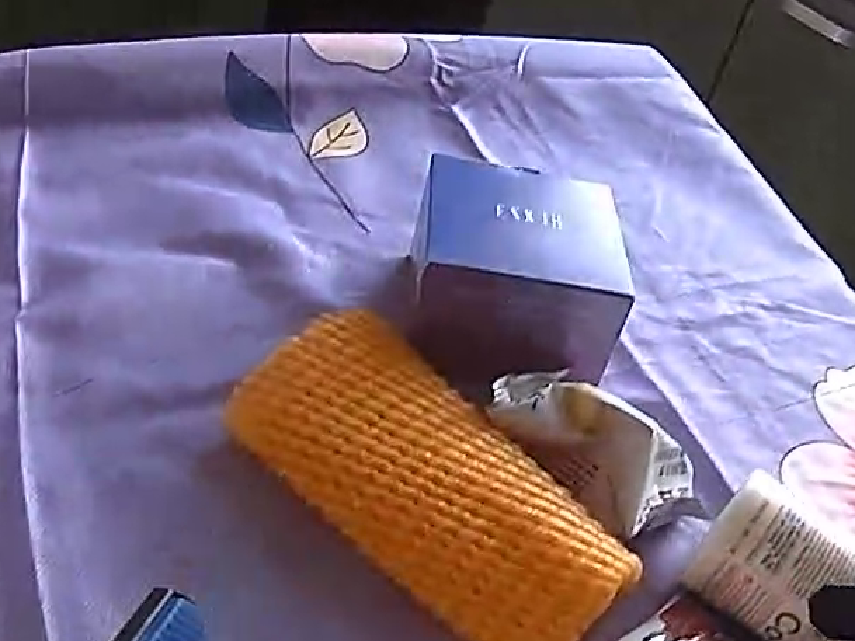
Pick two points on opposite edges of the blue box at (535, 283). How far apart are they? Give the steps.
Actual span ≈ 7.9 cm
Endpoints: (413, 260), (631, 302)
Span in the image = sqrt((631 - 413)^2 + (302 - 260)^2) = 222 px
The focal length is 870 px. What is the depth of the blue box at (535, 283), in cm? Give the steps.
Depth = focal length * actual span / span in the image = 870 * 7.9 / 222 = 31.0 cm
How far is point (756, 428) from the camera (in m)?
0.360
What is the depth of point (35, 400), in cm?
26.7
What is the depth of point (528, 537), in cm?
25.3
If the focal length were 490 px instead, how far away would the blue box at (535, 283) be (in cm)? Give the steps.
Depth = focal length * actual span / span in the image = 490 * 7.9 / 222 = 17.4 cm
